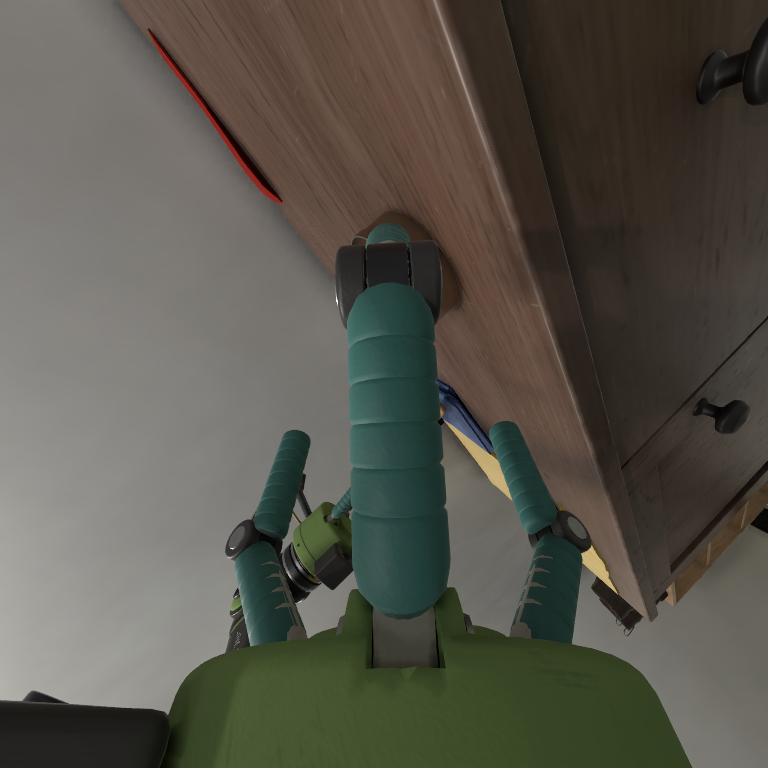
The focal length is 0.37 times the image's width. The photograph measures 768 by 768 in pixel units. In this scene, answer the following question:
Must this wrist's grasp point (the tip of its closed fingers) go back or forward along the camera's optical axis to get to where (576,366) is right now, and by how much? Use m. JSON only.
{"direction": "forward", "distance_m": 0.044}

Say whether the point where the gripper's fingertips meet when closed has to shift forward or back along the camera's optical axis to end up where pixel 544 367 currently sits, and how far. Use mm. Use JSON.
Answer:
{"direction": "forward", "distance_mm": 56}

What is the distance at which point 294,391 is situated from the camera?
56.5cm

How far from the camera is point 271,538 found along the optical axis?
117 millimetres

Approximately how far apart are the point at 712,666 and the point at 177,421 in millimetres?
1945

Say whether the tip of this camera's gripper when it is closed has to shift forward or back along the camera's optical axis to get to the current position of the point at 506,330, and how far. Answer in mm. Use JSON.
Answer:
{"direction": "forward", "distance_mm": 59}

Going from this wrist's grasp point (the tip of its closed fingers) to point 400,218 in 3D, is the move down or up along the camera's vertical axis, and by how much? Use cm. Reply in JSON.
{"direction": "up", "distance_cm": 10.0}

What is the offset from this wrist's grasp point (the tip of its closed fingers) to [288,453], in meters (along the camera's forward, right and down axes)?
(0.004, -0.048, 0.030)

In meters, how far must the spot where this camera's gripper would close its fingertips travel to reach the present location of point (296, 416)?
0.487

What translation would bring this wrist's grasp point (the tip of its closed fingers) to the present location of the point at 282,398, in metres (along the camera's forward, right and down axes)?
(0.427, -0.190, 0.025)

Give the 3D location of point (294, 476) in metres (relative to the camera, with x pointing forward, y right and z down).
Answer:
(0.131, -0.038, 0.039)

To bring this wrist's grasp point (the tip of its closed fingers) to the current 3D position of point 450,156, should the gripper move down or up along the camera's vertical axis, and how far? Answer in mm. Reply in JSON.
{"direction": "up", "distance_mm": 94}

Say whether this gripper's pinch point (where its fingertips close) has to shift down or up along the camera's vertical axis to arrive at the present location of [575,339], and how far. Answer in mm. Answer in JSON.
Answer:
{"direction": "up", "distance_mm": 26}

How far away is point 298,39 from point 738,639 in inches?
79.59

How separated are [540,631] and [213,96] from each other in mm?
464

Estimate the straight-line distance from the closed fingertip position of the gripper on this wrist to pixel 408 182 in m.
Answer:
0.109

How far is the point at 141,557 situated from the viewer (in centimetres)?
55.9

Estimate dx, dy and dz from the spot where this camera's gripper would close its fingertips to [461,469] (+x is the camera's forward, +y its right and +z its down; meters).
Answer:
(0.716, 0.208, 0.234)

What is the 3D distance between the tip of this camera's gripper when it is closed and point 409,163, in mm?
109

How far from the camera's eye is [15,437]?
16.60 inches
